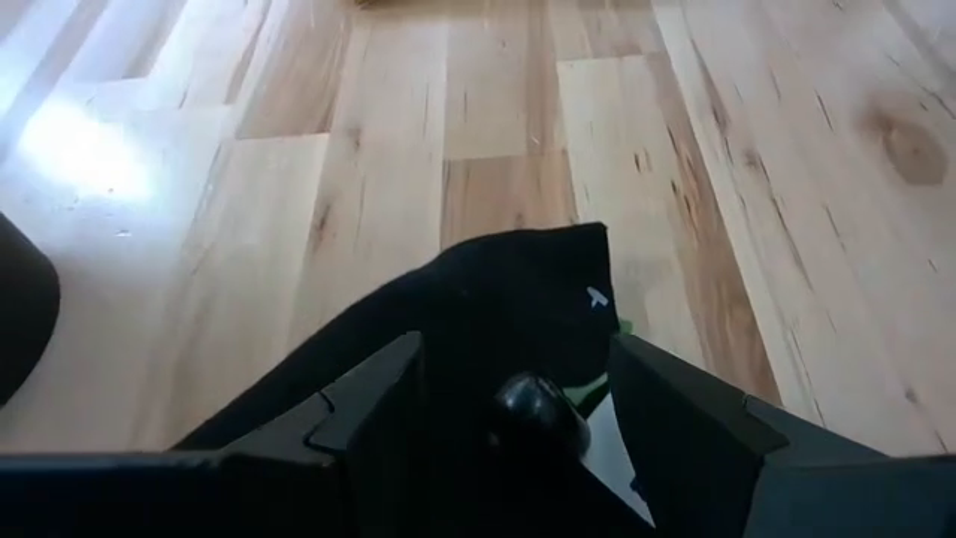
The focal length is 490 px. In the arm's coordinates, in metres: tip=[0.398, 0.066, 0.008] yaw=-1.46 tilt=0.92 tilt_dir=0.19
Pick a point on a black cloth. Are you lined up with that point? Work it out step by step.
Black cloth: at (502, 308)
Spot straight below the gripper: (526, 364)
Offset right in the image ≈ -0.006 m
Offset up in the image ≈ 0.020 m
Image right, in the arm's axes = (cos(yaw), sin(yaw)) = (cos(-1.46), sin(-1.46)) = (0.111, -0.994)
Image up, in the arm's axes = (-sin(yaw), cos(yaw)) = (0.994, 0.111)
Move = offset right · image right + offset up · image up = -0.006 · (0.111, -0.994) + 0.020 · (0.994, 0.111) = (0.019, 0.008) m
Target = tip + move = (0.398, 0.066) + (0.019, 0.008) = (0.417, 0.074) m
Distance to move = √(0.019² + 0.008²) = 0.021 m
Lined up (within 0.02 m)? 0.021 ≥ 0.02, so no
